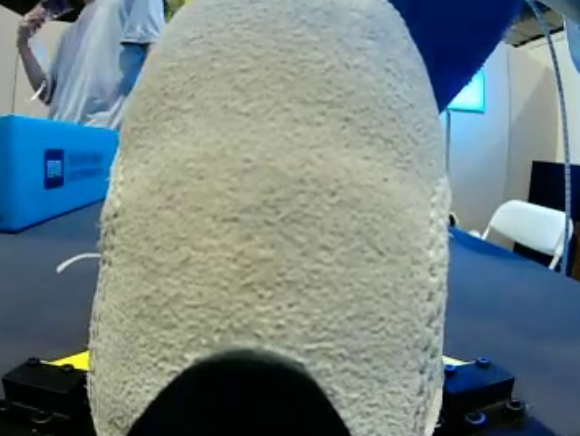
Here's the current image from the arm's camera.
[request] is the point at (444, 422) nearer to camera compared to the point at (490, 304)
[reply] Yep
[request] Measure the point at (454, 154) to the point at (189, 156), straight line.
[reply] ~2390 millimeters
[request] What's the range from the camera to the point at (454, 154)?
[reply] ~2121 millimeters
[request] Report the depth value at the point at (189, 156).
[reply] ~55 millimeters
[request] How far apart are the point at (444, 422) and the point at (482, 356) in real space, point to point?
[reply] ~134 millimeters
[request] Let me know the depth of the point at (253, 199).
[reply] ~52 millimeters
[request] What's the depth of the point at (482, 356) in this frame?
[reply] ~167 millimeters
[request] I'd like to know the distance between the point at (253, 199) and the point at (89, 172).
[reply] ~588 millimeters
